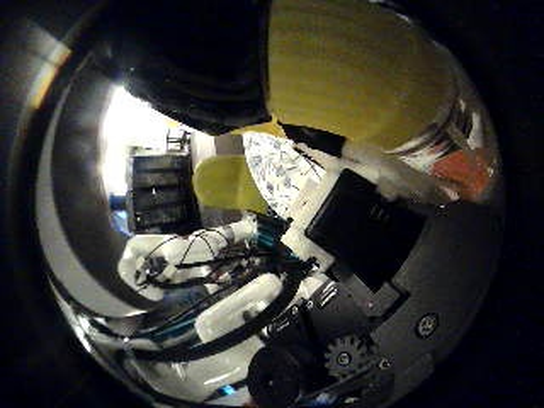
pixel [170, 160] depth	292cm
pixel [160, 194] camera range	271cm
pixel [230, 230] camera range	59cm
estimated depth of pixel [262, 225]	64cm
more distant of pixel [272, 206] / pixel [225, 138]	pixel [225, 138]
